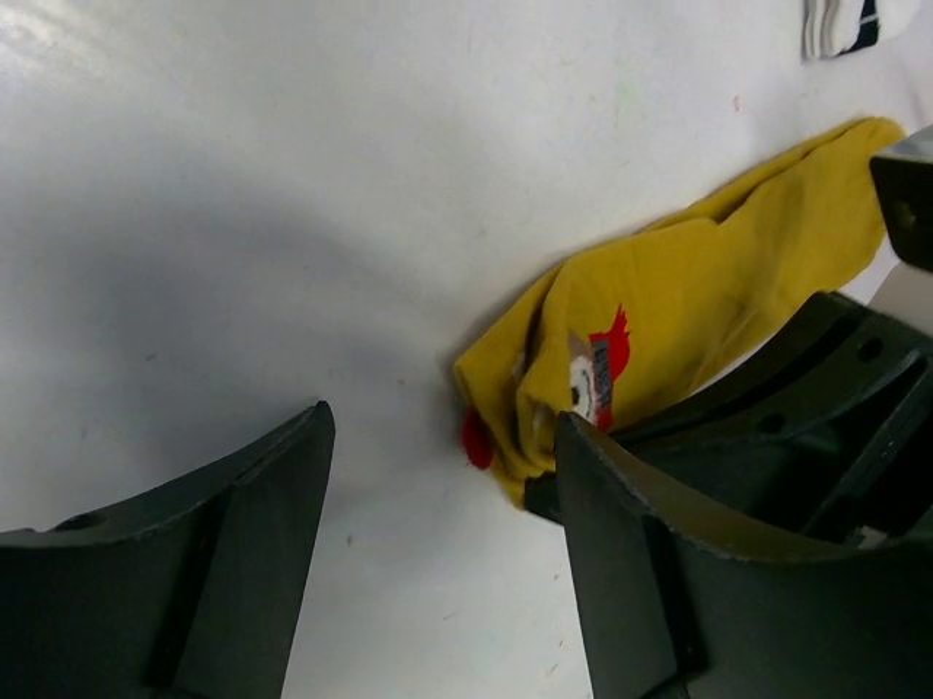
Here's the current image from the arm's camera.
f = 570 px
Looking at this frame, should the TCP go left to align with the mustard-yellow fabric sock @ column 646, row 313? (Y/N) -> N
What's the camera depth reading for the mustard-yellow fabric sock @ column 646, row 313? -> Approximately 20.3 cm
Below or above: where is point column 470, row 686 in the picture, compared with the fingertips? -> Below
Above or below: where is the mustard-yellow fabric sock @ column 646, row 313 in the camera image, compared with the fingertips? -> Above
